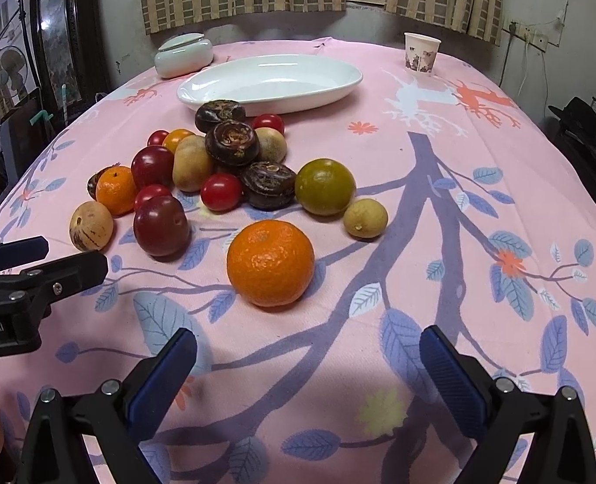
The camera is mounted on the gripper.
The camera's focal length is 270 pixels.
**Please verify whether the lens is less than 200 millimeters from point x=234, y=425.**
yes

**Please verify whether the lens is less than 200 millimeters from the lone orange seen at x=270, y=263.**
yes

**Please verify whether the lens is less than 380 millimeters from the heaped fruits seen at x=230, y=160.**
yes

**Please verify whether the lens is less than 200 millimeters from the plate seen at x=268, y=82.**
no

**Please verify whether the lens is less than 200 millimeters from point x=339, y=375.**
yes

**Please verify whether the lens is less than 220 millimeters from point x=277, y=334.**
yes

